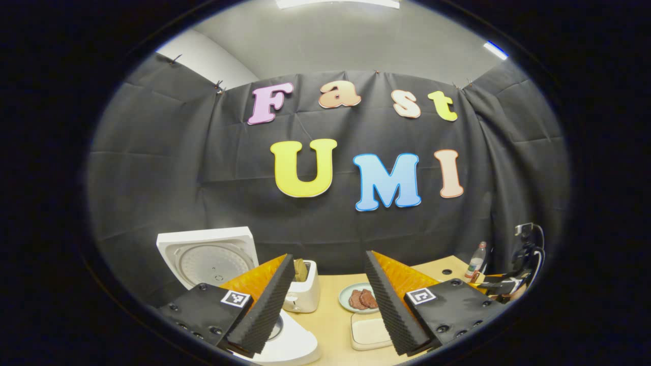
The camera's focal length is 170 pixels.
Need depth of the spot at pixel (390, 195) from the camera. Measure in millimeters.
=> approx. 712 mm
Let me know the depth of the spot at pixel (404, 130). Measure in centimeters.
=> approx. 70 cm
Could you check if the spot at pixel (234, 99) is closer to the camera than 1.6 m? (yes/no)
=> yes
